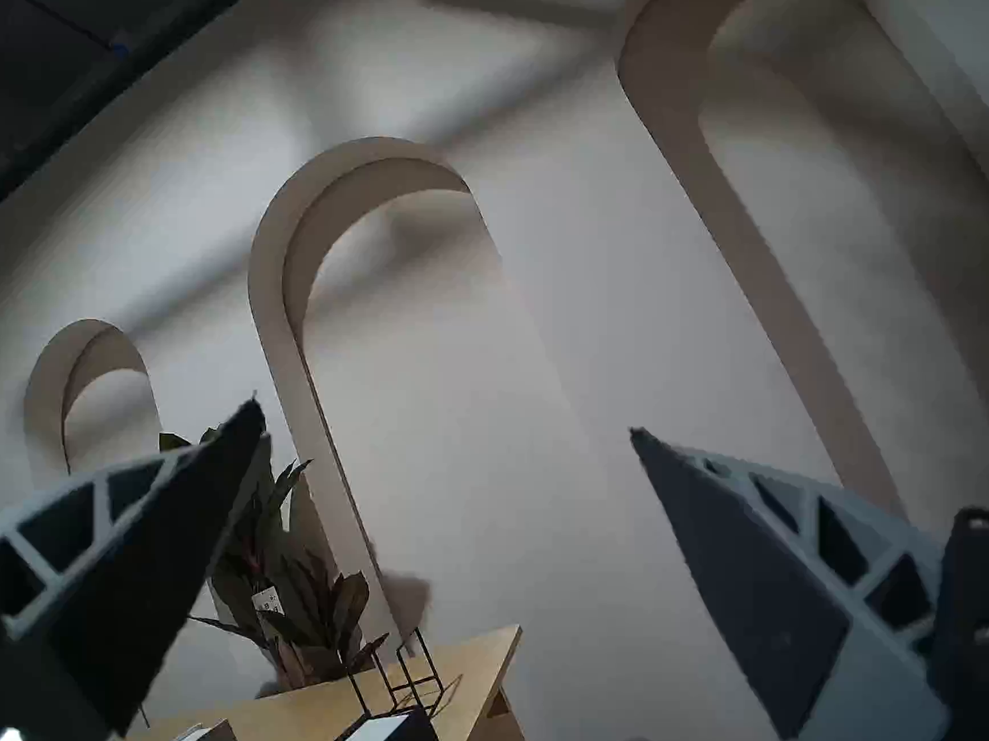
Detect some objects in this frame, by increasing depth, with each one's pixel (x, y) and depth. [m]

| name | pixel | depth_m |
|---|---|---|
| black wire rack | [405, 695] | 1.070 |
| dark green potted plant | [240, 578] | 1.438 |

